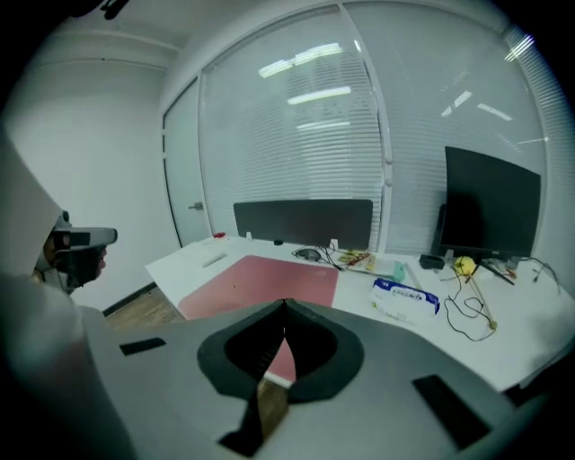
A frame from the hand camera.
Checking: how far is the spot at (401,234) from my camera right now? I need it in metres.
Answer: Estimated at 0.509 metres.
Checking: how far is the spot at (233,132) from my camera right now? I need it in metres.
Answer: Estimated at 0.727 metres.
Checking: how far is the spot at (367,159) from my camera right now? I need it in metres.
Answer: Estimated at 0.494 metres.
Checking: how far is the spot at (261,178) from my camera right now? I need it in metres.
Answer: Estimated at 0.737 metres.
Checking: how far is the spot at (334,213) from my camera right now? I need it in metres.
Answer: Estimated at 0.586 metres.
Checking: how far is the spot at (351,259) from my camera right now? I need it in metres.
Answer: Estimated at 0.518 metres.
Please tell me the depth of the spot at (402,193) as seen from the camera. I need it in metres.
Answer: Looks like 0.463 metres.
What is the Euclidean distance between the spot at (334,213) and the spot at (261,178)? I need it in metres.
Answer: I'd say 0.446 metres.
